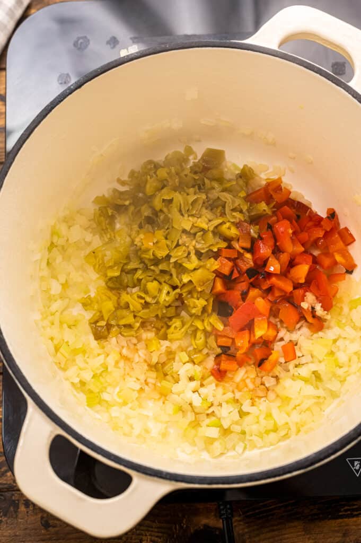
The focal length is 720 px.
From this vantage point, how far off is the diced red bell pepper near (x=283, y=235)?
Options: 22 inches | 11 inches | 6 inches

22 inches

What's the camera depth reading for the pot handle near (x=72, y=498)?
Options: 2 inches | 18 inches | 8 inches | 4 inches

18 inches

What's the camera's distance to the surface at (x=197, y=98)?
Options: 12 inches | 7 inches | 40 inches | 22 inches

22 inches

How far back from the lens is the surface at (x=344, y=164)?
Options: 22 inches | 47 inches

22 inches

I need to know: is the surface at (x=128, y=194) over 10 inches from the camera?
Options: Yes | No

Yes

